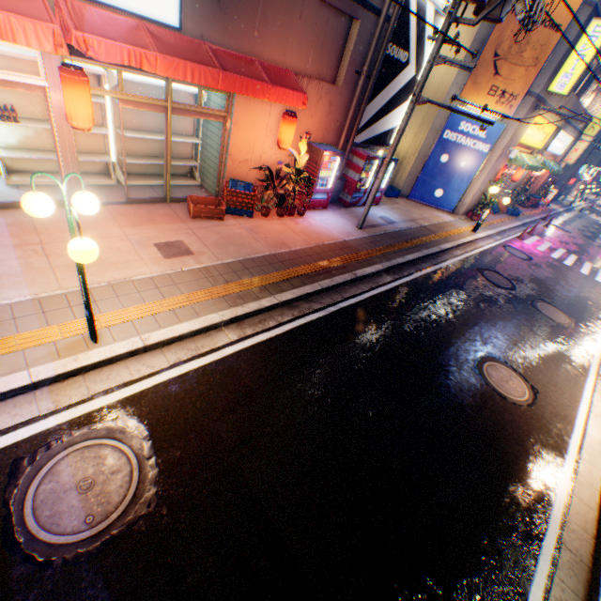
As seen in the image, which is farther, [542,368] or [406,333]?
[542,368]

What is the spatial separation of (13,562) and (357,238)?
9.99 metres

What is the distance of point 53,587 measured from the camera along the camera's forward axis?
9.04 ft

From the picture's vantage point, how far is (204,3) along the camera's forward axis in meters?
6.41

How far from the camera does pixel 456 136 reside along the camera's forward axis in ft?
46.6

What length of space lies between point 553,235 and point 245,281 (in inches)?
941

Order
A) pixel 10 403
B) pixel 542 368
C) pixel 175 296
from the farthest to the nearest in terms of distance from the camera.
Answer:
pixel 542 368
pixel 175 296
pixel 10 403

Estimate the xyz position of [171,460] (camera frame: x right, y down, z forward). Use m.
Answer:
(-1.63, 2.03, 3.80)

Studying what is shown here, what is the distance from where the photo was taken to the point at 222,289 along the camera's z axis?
247 inches

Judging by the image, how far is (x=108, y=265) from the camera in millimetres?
5902

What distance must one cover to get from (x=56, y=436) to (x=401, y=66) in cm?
1357

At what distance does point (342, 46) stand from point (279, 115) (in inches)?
115

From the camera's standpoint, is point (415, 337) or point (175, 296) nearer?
point (175, 296)

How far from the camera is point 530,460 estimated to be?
5.38 m

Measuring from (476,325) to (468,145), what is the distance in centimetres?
1049

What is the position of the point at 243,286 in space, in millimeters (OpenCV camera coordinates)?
(-1237, -296, 6543)

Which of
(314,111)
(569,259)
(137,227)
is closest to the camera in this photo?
(137,227)

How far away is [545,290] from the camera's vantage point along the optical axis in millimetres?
12133

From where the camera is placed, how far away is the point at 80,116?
5484 millimetres

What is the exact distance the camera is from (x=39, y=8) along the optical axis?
4.57 m

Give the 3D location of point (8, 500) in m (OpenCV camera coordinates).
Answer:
(-3.02, 2.07, 3.12)

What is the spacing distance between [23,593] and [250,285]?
16.8 ft

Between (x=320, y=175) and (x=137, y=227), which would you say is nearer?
(x=137, y=227)
